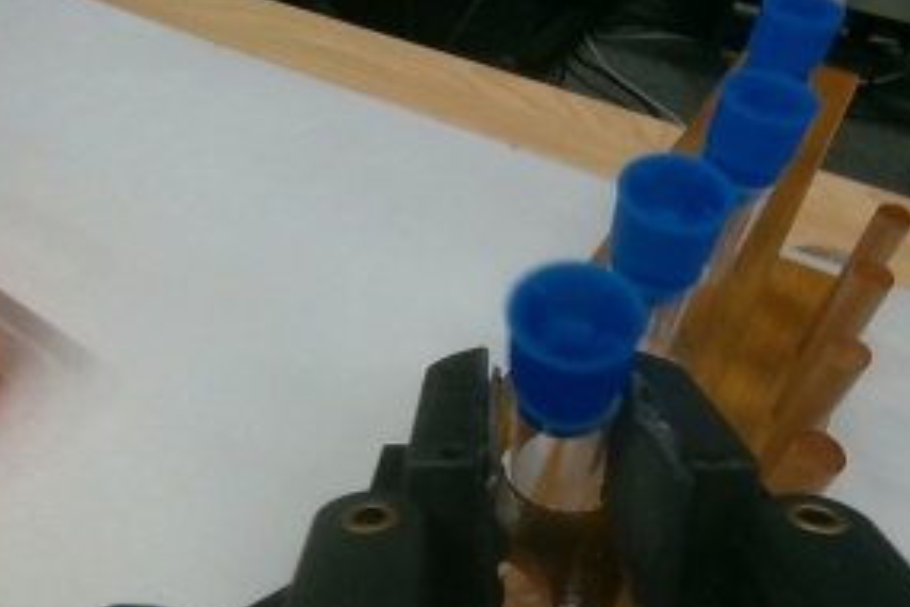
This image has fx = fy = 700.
How much jaw opening does the blue cap at 573,308 require? Give it in m. Reply in plain English.
About 0.012 m across.
For this photo, is the blue-capped tube at 672,206 or the blue cap at 573,308 closer to the camera? Reply in plain English.
It's the blue cap.
Roughly how long would you say the blue cap at 573,308 is? Give it in m. Reply in plain English.
0.019 m, roughly.
how far away is the blue-capped tube at 672,206 from the blue cap at 573,308
Give it in m. Reply in plain English.
Around 0.035 m.
